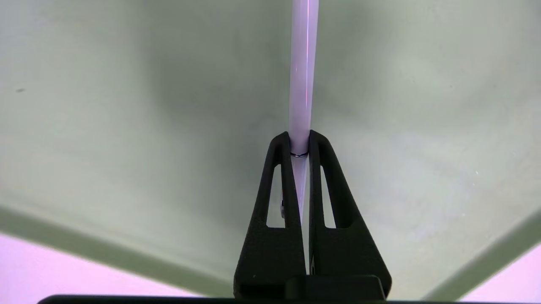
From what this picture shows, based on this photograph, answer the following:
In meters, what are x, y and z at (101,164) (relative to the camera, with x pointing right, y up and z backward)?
(-0.093, -0.006, -0.148)

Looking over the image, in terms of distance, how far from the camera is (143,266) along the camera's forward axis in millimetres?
181

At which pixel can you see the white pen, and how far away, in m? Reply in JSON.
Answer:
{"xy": [303, 76], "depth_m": 0.121}

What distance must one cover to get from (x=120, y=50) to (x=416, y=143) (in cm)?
15.2

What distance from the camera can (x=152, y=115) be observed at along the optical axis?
13.6 cm

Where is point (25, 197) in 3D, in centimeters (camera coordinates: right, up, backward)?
(-14.3, -2.6, -15.7)

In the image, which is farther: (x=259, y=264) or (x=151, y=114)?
(x=151, y=114)

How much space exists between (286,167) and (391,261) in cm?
12.4

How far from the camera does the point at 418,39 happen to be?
0.121 meters

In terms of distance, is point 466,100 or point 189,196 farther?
point 189,196

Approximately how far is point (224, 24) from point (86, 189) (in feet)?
0.397

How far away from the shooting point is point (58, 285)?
0.197 meters

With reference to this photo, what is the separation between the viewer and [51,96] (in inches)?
5.10

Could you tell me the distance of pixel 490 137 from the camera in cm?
14.6

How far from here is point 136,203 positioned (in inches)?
6.35

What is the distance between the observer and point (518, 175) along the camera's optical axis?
15.8cm

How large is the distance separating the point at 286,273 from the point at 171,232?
0.386 ft

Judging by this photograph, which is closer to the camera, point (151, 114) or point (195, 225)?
point (151, 114)
